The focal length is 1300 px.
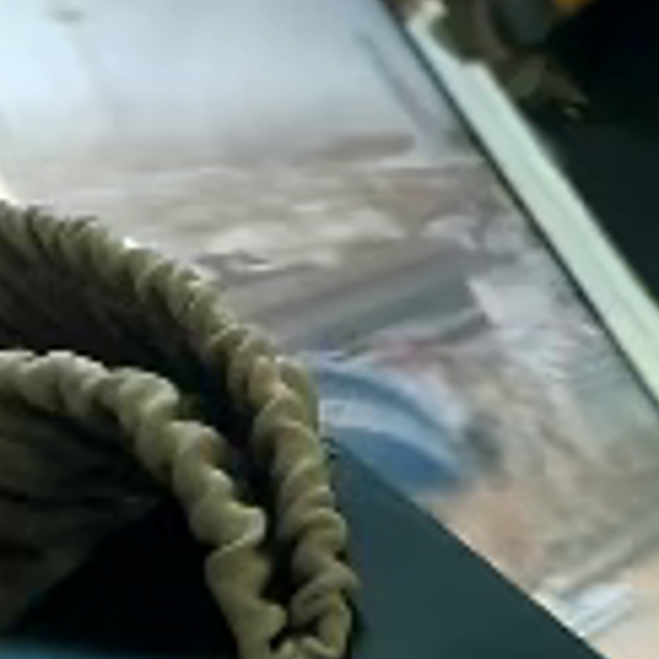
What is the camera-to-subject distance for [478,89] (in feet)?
3.104

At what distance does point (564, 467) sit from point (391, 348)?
0.408 ft

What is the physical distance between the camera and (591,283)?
88.5 centimetres

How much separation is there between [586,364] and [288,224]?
0.222 metres

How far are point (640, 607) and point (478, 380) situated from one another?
14.9 cm

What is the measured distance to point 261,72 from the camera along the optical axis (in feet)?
2.638

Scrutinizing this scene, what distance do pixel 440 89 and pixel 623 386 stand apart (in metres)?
0.247

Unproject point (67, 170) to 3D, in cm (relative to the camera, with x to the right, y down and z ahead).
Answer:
(-13.2, -8.0, 64.5)

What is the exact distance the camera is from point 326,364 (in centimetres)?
67.8

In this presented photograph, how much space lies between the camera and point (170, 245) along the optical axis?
2.159 feet

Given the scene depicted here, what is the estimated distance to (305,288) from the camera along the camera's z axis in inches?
27.73

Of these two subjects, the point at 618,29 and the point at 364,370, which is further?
the point at 618,29

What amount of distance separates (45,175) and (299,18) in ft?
0.963

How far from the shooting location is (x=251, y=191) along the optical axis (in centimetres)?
72.7

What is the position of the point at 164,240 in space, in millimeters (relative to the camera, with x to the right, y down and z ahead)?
(-84, -45, 658)

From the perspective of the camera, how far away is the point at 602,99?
3.414 feet

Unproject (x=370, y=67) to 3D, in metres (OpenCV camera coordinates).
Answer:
(0.028, -0.179, 0.885)

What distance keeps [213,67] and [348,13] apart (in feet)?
0.551

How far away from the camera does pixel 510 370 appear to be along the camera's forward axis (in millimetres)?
778
